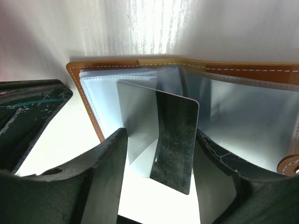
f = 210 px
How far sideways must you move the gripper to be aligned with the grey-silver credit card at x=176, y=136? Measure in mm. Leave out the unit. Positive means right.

12

